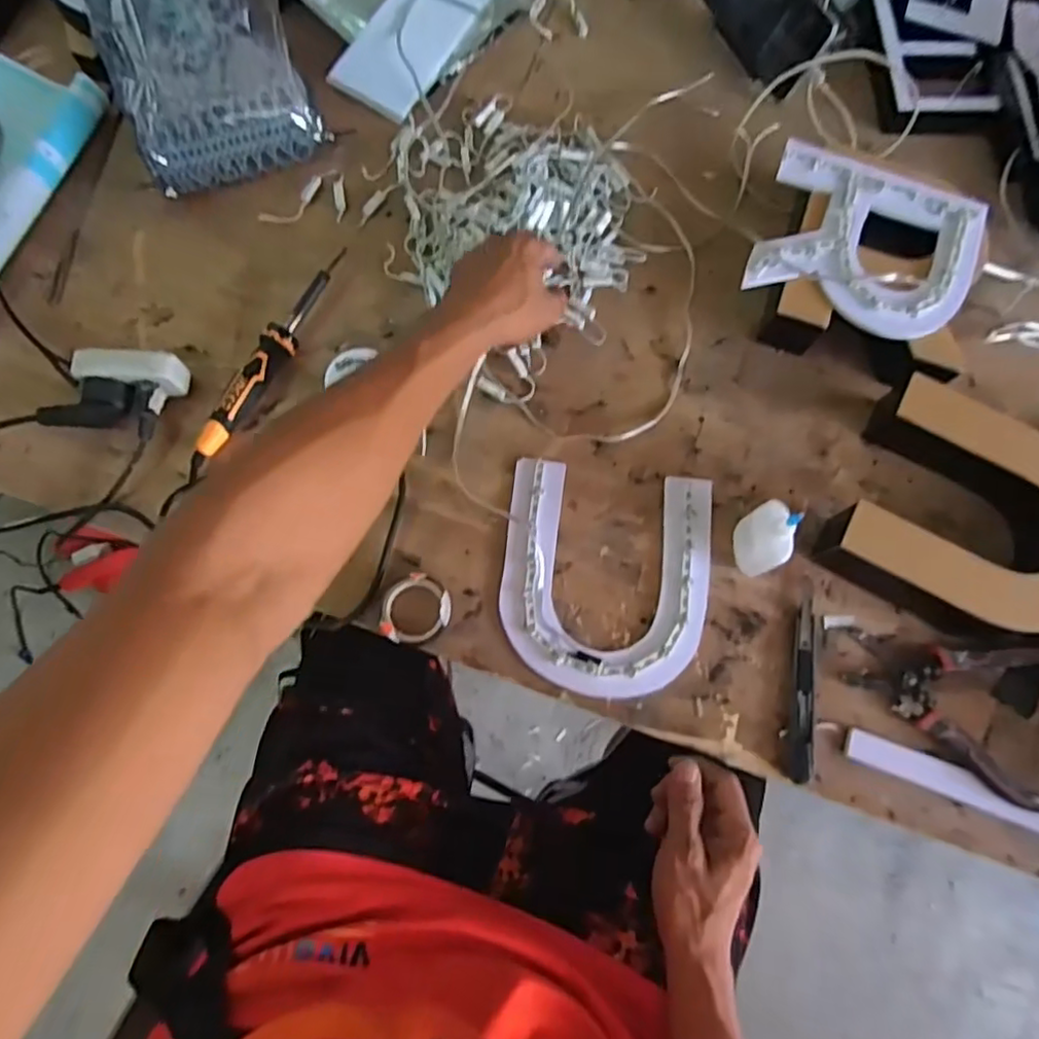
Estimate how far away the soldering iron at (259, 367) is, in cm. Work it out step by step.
Opposite edges: (336, 255), (191, 485)
True span across the view ~ 23.0 cm
Span in the image = sqrt((336 - 191)**2 + (485 - 255)**2) = 272 px
Focal length ~ 650 px
Distance = focal length * true span / span in the image = 650 * 23.0 / 272 = 55.0 cm
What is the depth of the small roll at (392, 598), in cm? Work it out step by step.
Opposite edges: (380, 609), (452, 609)
True span across the view ~ 5.6 cm
Span in the image = 452 - 380 = 72 px
Distance = focal length * true span / span in the image = 650 * 5.6 / 72 = 50.6 cm
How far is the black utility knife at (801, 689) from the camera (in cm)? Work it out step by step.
Opposite edges: (805, 598), (799, 784)
True span across the view ~ 14.5 cm
Span in the image = sqrt((805 - 799)**2 + (784 - 598)**2) = 186 px
Distance = focal length * true span / span in the image = 650 * 14.5 / 186 = 50.7 cm
